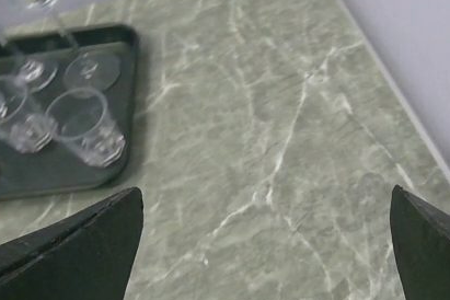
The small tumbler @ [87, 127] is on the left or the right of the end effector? Left
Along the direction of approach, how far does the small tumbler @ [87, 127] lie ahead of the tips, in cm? 26.0 cm
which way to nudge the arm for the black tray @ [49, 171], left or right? Left
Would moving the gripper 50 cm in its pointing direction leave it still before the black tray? No
